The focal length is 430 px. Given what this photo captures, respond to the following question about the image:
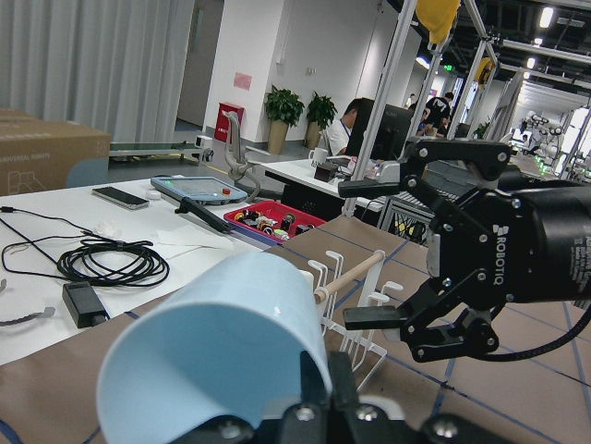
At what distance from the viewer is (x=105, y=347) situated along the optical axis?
595 mm

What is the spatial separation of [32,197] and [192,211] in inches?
17.02

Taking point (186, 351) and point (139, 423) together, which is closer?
point (139, 423)

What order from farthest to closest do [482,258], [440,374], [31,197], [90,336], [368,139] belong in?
1. [368,139]
2. [31,197]
3. [440,374]
4. [90,336]
5. [482,258]

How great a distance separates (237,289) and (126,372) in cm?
5.2

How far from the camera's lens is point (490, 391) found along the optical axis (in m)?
0.730

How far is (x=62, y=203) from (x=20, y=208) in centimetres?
11.1

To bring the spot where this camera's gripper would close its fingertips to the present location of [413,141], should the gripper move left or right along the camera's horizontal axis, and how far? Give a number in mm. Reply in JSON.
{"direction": "right", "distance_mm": 59}

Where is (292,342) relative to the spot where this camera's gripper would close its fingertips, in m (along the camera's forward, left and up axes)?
(0.043, 0.015, 0.001)

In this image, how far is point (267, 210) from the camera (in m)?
1.470

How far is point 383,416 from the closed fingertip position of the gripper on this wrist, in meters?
0.048

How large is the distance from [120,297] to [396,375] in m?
0.543

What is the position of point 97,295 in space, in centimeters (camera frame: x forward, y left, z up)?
(83.1, 38.9, -13.9)

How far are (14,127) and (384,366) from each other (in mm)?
2891

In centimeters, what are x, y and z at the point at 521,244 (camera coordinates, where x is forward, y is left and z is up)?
(26.8, -14.0, -1.3)

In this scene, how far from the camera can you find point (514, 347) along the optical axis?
35.57 inches

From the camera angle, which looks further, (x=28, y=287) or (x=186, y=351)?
(x=28, y=287)

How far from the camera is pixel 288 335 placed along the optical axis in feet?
0.677

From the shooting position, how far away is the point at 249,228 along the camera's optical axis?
1273mm

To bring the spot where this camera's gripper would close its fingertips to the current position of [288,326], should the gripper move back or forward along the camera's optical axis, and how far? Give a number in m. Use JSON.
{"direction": "back", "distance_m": 0.027}

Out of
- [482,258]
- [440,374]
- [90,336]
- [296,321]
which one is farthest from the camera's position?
[440,374]

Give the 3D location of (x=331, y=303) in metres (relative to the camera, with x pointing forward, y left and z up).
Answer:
(0.736, -0.057, -0.137)

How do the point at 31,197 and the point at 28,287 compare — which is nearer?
the point at 28,287

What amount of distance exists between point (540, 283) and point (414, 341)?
8.7cm

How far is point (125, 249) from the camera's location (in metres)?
1.013

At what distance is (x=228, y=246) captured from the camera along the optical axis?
3.926 feet

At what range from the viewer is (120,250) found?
1.008m
